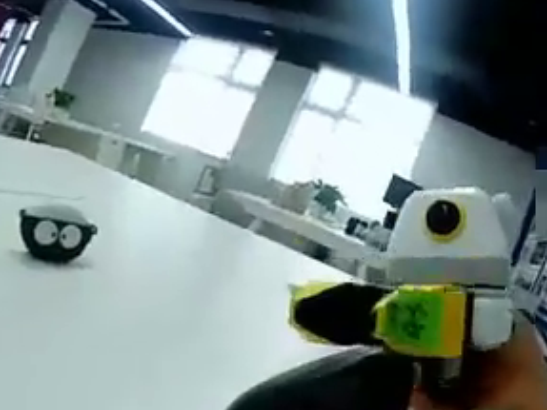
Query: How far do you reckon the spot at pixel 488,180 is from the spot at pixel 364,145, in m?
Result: Roughly 1.556 meters
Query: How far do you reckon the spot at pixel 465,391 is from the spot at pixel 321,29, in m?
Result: Roughly 4.480 meters
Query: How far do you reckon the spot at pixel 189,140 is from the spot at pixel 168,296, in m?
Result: Roughly 5.183 meters
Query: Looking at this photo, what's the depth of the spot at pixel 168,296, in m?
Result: Roughly 0.362 meters
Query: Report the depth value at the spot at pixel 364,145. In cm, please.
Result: Roughly 474.6 centimeters
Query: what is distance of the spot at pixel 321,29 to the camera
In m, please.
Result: Roughly 4.168 meters
